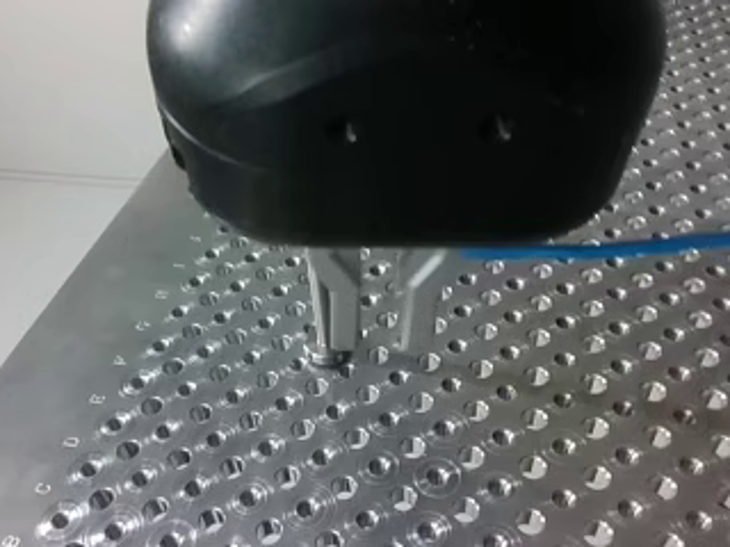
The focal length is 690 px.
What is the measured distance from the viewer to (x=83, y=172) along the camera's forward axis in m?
1.582

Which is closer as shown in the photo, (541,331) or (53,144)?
(541,331)

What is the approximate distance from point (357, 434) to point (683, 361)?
0.413 feet

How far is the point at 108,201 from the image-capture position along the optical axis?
154.9 cm

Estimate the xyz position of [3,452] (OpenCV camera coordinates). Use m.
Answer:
(-0.133, 0.066, 0.248)

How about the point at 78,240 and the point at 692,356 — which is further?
the point at 78,240

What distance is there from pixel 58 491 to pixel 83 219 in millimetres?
1383

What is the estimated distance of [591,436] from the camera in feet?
0.803

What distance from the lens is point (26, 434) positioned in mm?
253

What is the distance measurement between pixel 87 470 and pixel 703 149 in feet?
1.085

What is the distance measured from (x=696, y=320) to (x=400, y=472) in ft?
0.459

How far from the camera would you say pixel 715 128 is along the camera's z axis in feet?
1.261

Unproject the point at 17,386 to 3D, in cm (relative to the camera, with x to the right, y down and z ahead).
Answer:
(-13.9, 4.5, 27.1)

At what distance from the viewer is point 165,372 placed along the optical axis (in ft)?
0.902

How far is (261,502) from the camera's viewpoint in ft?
0.753

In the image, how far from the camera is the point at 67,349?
285 millimetres

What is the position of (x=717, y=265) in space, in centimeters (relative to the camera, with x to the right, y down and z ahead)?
(15.0, -0.3, 30.5)

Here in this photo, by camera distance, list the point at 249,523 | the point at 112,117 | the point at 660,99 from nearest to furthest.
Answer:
1. the point at 249,523
2. the point at 660,99
3. the point at 112,117

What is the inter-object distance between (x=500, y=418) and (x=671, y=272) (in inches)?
4.32

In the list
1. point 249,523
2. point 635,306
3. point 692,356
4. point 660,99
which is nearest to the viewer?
point 249,523

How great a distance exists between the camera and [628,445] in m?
0.241

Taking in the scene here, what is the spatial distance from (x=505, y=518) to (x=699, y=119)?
272mm

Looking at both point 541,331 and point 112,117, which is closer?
point 541,331
